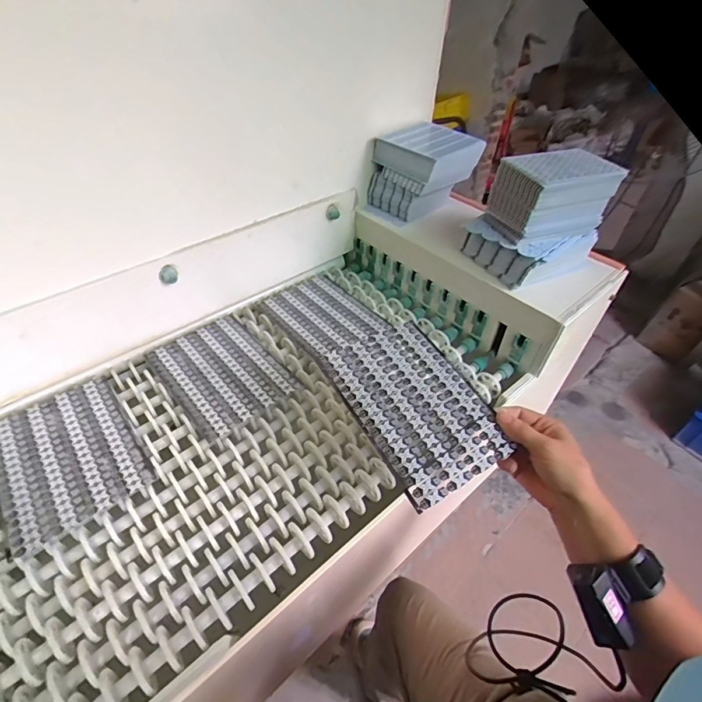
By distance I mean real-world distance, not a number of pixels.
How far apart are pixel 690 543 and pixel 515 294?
4.825ft

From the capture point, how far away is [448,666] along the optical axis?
22.42 inches

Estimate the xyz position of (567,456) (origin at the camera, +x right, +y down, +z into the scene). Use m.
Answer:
(0.212, 0.103, 0.397)

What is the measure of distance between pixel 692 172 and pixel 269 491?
188.2 centimetres

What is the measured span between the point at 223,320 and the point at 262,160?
248 mm

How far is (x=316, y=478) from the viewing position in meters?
0.493

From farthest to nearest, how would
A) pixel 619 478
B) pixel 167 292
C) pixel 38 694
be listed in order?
pixel 619 478 > pixel 167 292 > pixel 38 694

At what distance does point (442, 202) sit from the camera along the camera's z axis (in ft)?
2.361

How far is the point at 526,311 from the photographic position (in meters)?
0.552

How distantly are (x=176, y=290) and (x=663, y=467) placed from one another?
71.40 inches

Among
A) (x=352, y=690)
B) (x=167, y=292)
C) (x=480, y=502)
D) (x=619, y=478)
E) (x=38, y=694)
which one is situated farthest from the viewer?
(x=619, y=478)

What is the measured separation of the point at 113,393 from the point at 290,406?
0.781ft

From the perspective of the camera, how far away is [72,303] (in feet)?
1.677

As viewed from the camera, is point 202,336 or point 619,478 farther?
point 619,478

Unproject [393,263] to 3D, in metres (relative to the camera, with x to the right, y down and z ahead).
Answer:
(0.075, -0.156, 0.720)

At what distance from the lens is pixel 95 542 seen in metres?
0.420

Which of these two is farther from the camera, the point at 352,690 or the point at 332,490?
the point at 352,690

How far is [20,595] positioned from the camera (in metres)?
0.390

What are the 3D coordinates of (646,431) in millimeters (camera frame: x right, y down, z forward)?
(1194, 326, 1633)

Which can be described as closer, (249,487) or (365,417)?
(365,417)

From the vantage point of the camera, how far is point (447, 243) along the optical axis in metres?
0.672

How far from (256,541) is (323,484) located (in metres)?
0.095

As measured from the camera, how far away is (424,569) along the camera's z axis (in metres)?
1.228
